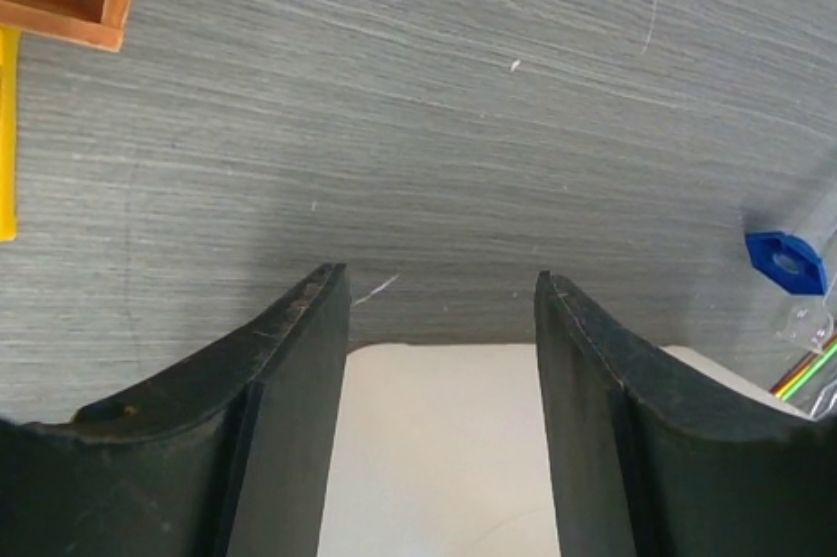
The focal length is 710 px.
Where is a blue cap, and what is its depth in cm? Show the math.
Pixel: (783, 258)
Edge pixels: (751, 233), (827, 290)
Apparent span = √((827 - 751)² + (290 - 233)²) = 95 px
Actual span ≈ 5.6 cm
Depth = focal length × actual span / apparent span = 710 × 5.6 / 95 = 41.9 cm
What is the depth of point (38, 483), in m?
0.041
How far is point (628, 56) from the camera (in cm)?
36.1
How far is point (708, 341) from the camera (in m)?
0.485
